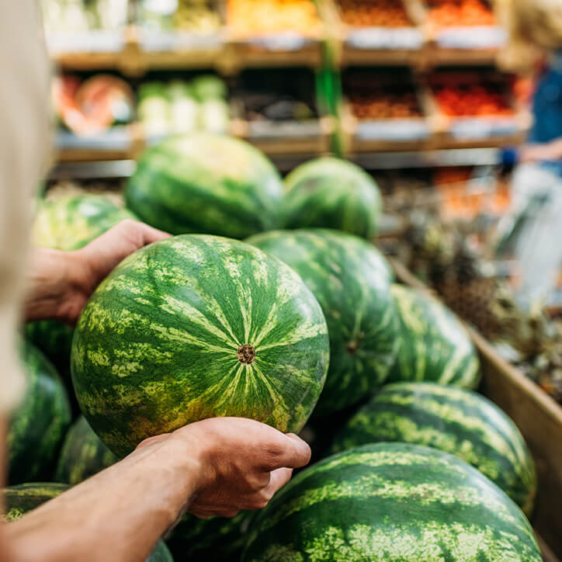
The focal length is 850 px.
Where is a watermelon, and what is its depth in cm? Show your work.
Location: (196, 341)
Endpoints: (71, 362), (324, 320)
Apparent span = sqrt((324 - 71)**2 + (362 - 320)**2) = 256 px
Physical span ~ 25.0 cm
Distance = focal length * physical span / apparent span = 850 * 25.0 / 256 = 83.0 cm
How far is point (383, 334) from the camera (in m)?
1.11
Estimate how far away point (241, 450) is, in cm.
76.3
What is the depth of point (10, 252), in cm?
52.6
